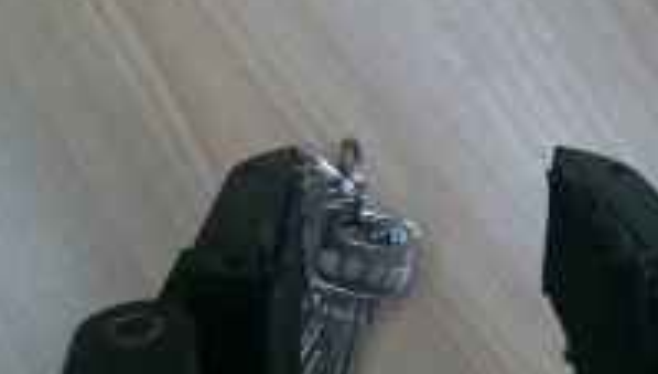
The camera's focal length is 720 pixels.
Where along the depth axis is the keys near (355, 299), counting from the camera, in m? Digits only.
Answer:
0.165
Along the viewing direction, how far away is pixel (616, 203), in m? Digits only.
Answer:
0.084
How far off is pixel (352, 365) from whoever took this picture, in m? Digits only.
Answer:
0.167
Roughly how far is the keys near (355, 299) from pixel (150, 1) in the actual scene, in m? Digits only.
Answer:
0.091
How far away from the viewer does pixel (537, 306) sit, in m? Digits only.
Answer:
0.168
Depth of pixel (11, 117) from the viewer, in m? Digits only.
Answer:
0.184
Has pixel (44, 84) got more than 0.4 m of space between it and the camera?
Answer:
no
